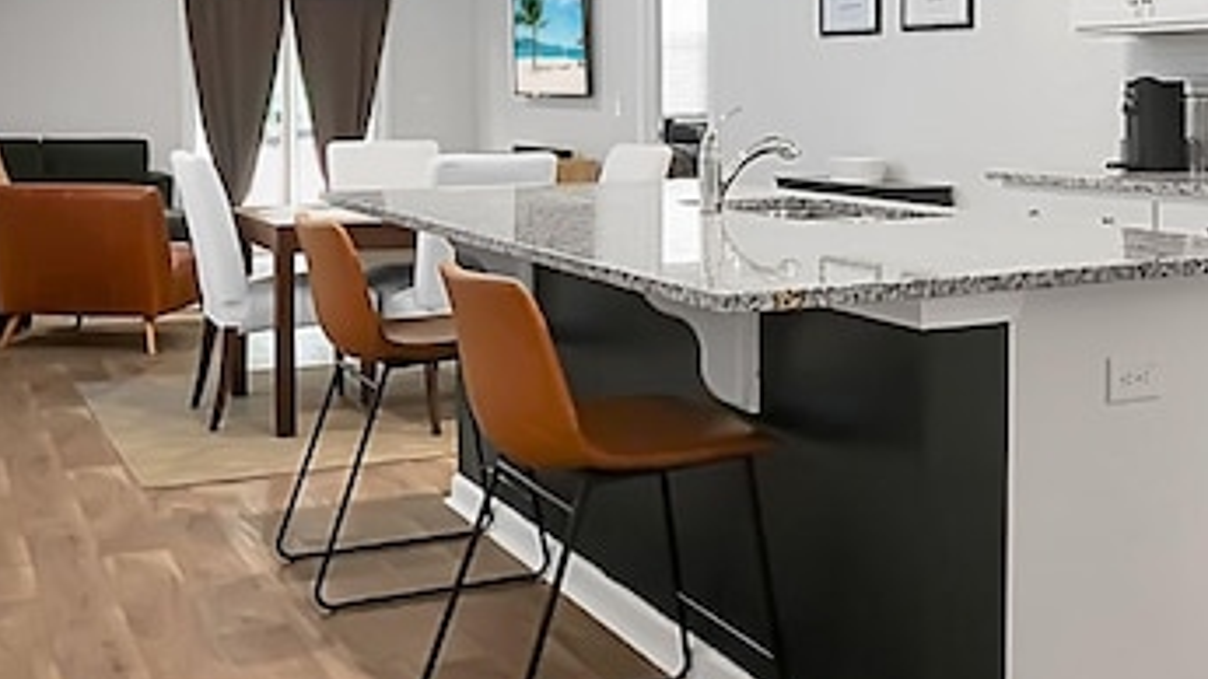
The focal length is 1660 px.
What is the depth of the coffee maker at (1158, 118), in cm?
537.9
